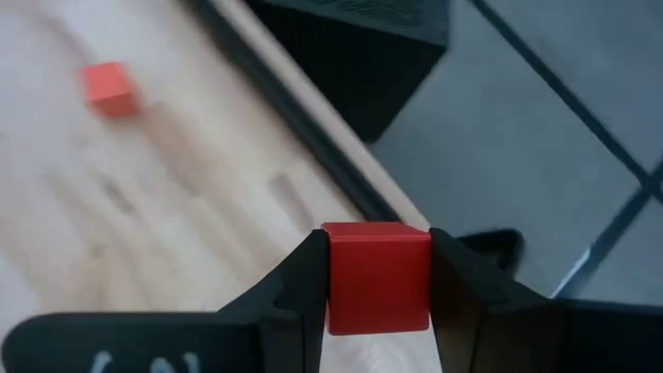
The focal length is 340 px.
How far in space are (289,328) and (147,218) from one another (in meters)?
0.25

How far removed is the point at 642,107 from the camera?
1.58 meters

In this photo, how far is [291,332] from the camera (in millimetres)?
63

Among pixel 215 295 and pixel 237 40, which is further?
pixel 237 40

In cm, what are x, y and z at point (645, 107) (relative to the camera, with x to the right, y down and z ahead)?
(146.9, -38.6, 158.7)

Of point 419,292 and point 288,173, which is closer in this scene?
point 419,292

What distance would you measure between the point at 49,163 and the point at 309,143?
205 mm

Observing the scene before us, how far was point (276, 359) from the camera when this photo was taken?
56 millimetres

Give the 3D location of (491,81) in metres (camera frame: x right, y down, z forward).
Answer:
(0.668, -0.460, 1.441)

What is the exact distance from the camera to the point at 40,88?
10.84 inches

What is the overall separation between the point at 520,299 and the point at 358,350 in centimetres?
23.3

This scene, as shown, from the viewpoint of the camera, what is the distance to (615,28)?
170.3 cm

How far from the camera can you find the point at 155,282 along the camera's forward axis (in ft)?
0.83

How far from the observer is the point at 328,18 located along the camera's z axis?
0.67 m

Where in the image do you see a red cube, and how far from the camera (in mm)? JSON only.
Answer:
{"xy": [378, 277], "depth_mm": 96}

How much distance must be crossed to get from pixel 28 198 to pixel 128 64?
13.4cm

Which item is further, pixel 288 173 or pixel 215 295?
pixel 288 173

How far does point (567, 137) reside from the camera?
1438 mm
